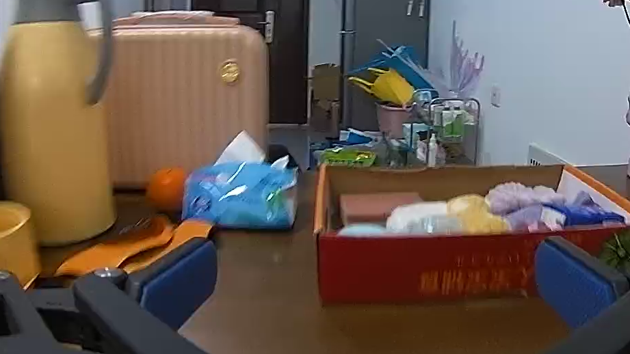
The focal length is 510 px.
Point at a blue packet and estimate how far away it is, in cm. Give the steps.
Pixel: (230, 195)
Opposite edges: (184, 193), (295, 196)
Size in the image = sqrt((295 - 184)**2 + (196 - 193)**2) = 111 px
Real size ~ 13.4 cm
Distance from the camera = focal length * real size / size in the image = 510 * 13.4 / 111 = 61.6 cm
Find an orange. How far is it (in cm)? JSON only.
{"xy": [165, 186], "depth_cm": 60.7}
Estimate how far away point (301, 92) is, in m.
4.991
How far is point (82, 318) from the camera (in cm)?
8.0
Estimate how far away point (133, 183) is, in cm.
66.6
